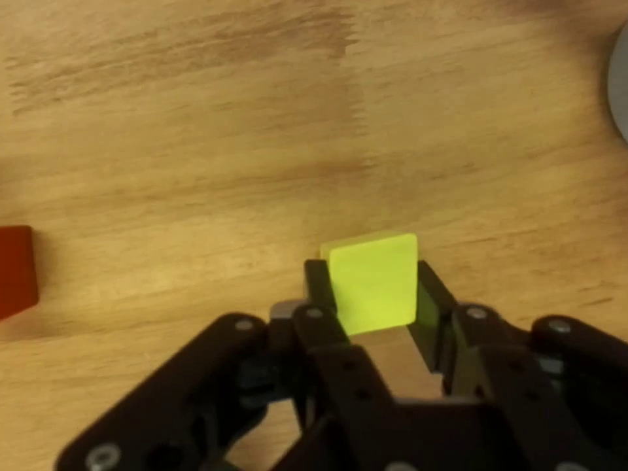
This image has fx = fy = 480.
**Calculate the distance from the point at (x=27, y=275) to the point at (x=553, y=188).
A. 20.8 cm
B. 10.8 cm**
A. 20.8 cm

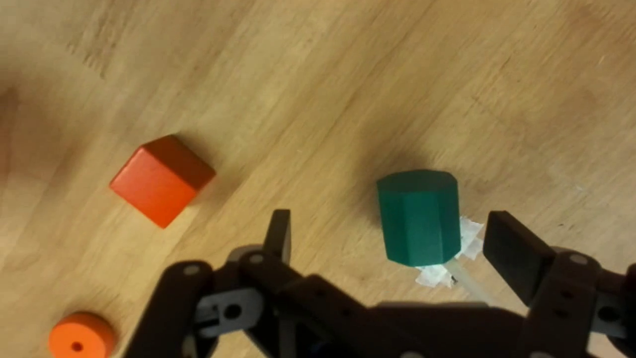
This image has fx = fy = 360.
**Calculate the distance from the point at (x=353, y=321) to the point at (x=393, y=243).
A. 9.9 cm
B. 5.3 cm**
A. 9.9 cm

